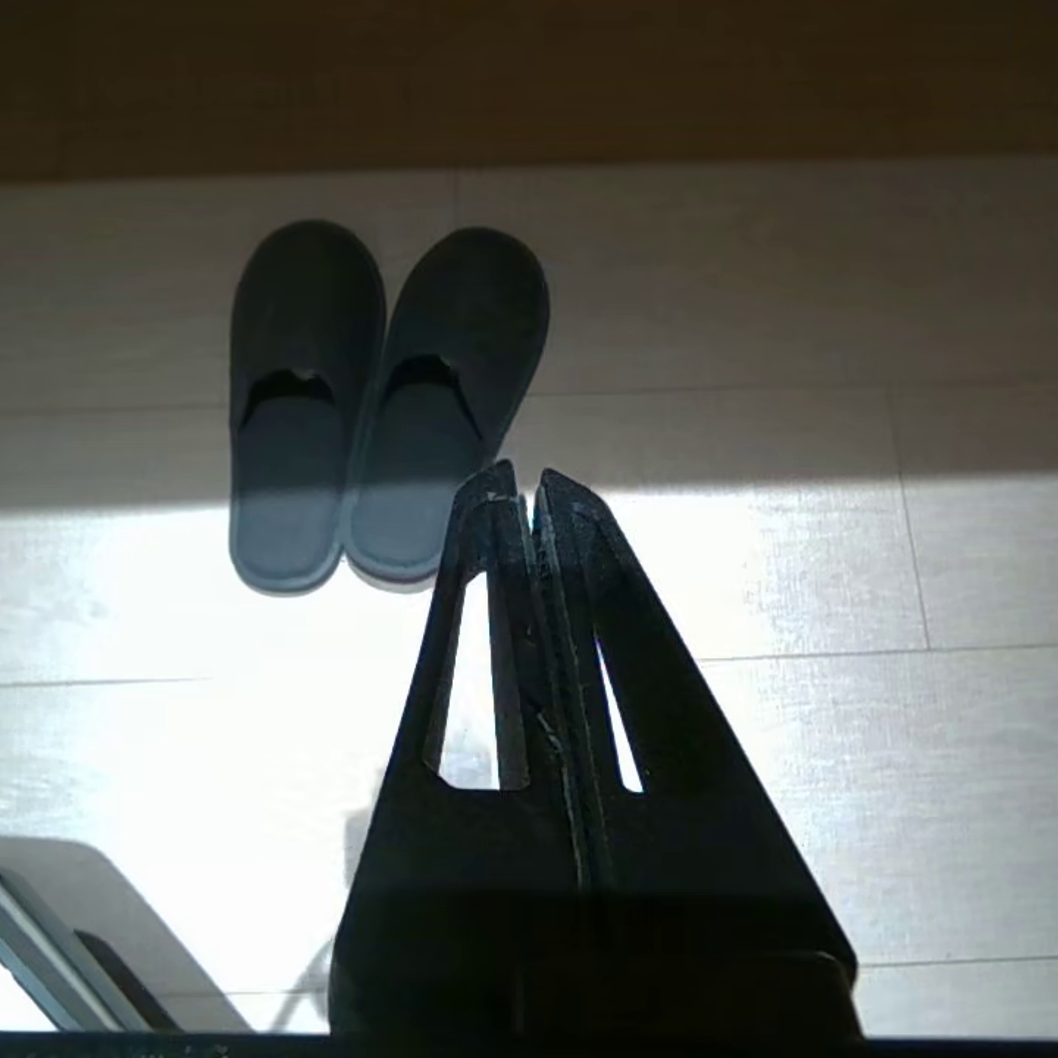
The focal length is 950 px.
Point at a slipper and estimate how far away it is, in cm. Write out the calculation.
Location: (309, 299)
Edge pixels: (262, 589), (324, 222)
Apparent span = √((324 - 262)² + (589 - 222)²) = 372 px
Actual span ≈ 27.0 cm
Depth = focal length × actual span / apparent span = 950 × 27.0 / 372 = 69.0 cm
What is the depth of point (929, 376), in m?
0.69
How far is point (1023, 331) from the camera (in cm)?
69.8
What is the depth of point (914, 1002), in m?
0.58
